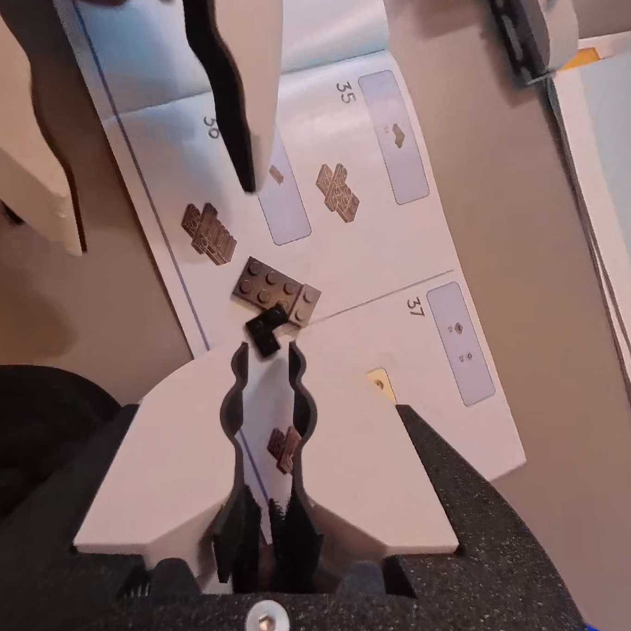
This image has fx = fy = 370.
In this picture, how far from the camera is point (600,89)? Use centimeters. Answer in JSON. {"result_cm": 21.6}
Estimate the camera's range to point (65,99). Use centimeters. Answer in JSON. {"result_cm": 14.3}
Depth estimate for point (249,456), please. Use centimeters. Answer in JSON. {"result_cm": 14.4}
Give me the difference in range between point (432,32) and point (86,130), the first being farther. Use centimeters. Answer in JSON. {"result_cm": 5.3}
